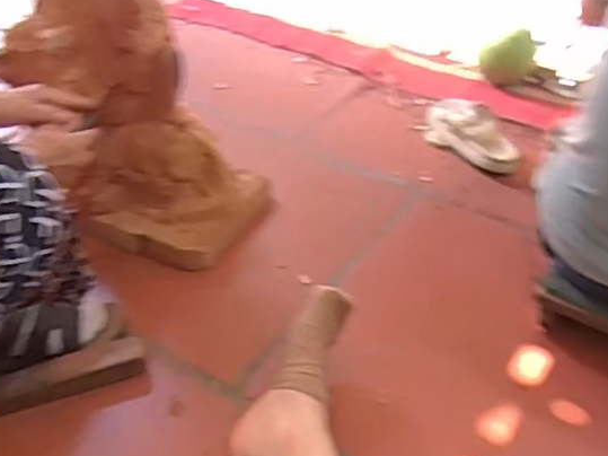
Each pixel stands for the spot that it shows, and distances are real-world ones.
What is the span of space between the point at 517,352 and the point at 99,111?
650mm

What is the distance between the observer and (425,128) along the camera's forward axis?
1.307 meters

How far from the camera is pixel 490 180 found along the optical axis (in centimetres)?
121.1

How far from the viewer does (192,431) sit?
830 mm

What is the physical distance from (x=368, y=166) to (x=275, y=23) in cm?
63.7

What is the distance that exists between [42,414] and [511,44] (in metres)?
1.110

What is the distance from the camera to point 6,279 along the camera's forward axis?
58.9cm

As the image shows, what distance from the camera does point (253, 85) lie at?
1.461m

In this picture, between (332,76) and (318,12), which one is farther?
(318,12)

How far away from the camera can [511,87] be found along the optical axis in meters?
1.453

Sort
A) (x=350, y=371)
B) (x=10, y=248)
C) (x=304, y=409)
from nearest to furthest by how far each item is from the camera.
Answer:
1. (x=10, y=248)
2. (x=304, y=409)
3. (x=350, y=371)

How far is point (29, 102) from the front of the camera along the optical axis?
0.907 m

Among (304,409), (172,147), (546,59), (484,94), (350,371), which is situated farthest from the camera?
(546,59)

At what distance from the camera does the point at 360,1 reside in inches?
71.85

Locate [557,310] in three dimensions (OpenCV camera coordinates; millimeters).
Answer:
(330, 108, 912)

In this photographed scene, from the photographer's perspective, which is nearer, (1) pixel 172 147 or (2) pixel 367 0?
(1) pixel 172 147

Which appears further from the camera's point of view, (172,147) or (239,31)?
(239,31)

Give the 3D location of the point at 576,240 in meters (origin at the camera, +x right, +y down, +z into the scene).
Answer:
(0.317, 0.015, 0.813)

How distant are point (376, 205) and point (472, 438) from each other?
0.434 meters

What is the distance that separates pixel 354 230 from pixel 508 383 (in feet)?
1.094

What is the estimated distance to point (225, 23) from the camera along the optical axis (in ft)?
5.544

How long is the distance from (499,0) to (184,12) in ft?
2.531

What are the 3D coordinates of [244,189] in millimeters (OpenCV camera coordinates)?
(-95, -62, 1119)
